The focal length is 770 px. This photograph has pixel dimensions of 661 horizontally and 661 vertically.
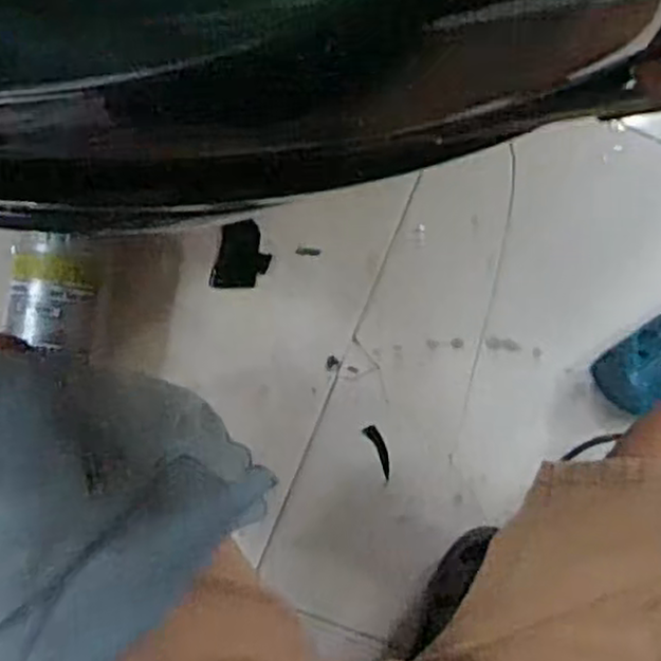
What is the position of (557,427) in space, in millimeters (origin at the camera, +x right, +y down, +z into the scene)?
(244, 104, 822)

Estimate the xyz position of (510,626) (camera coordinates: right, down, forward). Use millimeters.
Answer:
(123, 203, 528)

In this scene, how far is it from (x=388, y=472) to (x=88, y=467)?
37.8 centimetres

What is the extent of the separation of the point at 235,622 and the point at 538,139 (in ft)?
1.883

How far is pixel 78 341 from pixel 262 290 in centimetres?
18.7

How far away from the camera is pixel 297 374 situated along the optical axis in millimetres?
784

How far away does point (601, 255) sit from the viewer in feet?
2.721

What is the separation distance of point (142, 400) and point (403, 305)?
1.090 feet

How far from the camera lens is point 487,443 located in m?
0.811

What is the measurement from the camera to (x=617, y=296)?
32.69 inches

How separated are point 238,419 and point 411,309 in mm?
210

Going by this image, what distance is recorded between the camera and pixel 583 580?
0.511m

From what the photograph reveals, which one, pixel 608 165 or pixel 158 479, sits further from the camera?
pixel 608 165

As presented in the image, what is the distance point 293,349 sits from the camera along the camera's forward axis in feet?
2.576

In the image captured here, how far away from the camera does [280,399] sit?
2.562ft

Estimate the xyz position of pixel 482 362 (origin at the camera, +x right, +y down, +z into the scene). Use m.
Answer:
(0.161, 0.033, 0.810)

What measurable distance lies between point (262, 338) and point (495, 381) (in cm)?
25.0

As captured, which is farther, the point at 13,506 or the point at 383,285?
the point at 383,285

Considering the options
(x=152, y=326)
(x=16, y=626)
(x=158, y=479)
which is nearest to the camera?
(x=16, y=626)

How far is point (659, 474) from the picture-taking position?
19.38 inches

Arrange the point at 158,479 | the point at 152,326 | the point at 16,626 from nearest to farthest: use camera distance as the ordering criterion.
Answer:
the point at 16,626, the point at 158,479, the point at 152,326

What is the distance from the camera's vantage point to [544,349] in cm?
81.9
